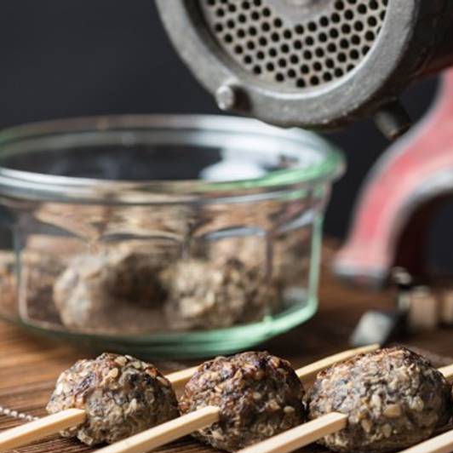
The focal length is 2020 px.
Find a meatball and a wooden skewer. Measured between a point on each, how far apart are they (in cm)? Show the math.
Meatball: at (381, 400), depth ≈ 54.2 cm
Wooden skewer: at (329, 362), depth ≈ 59.0 cm
Offset in the image plane ≈ 1.5 cm
Depth offset = 59.0 - 54.2 = 4.8 cm
Straight-line distance = sqrt(offset in the image plane^2 + depth offset^2) = sqrt(1.5^2 + 4.8^2) = 5.0 cm
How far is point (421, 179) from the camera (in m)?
0.721
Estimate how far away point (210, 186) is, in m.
0.630
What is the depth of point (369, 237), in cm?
74.3
